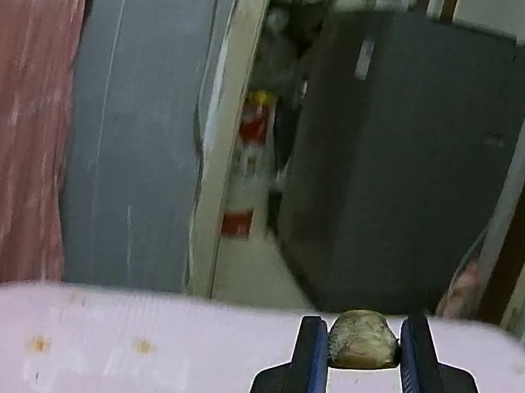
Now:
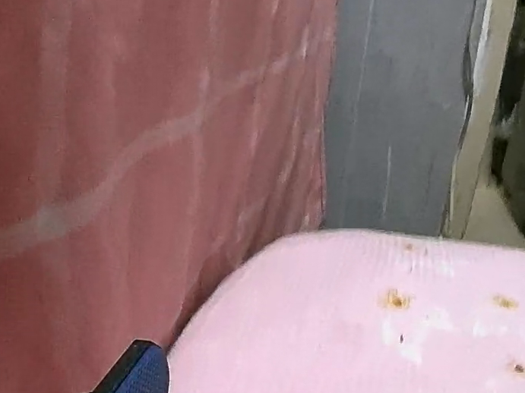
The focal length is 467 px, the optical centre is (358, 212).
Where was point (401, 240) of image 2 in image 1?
[71, 291]
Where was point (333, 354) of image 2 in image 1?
out of view
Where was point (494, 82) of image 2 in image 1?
[226, 138]
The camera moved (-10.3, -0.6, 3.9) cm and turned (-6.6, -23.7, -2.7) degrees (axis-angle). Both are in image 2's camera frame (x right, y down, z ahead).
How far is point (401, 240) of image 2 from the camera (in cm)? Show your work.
Same point in image 1: (71, 291)
Lens distortion: too large to triangulate
Depth by eye: about 30.8 cm
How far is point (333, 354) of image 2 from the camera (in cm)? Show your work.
Same point in image 1: out of view, so can't triangulate
Depth by eye: about 20.8 cm
